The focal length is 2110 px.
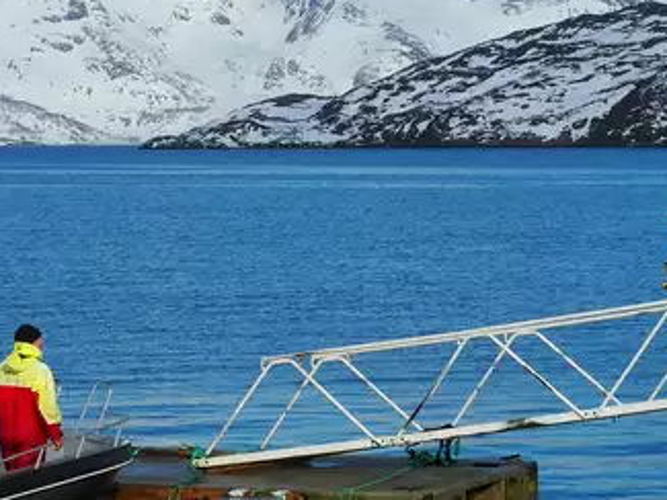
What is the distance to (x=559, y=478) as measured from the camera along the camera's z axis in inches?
1606

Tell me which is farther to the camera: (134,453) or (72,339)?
(72,339)

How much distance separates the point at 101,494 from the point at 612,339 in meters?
36.0

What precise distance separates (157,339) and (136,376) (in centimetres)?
1041

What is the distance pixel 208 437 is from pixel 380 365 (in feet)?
52.5

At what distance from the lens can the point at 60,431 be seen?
3284 cm

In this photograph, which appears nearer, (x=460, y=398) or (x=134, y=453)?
(x=134, y=453)

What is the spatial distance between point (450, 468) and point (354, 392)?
1513cm

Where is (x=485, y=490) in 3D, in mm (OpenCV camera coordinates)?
(2554, 4049, 35739)

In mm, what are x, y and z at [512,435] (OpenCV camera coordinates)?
(3845, 3993, 45703)

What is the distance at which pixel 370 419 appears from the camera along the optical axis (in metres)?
47.5

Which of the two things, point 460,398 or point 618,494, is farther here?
point 460,398

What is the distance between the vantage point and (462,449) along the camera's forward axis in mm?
42902

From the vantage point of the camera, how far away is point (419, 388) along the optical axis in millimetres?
55526

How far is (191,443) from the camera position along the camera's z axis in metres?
45.3

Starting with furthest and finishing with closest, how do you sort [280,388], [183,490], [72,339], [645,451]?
[72,339] → [280,388] → [645,451] → [183,490]

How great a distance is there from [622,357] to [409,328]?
12.6 meters

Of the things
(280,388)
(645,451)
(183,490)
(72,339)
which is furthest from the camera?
(72,339)

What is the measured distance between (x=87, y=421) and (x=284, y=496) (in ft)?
51.7

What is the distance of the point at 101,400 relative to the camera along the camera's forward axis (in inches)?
2066

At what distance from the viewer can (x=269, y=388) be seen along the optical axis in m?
52.8

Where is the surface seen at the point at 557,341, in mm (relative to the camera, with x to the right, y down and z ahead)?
(7264, 2962, 68770)

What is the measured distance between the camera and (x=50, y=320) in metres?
77.7
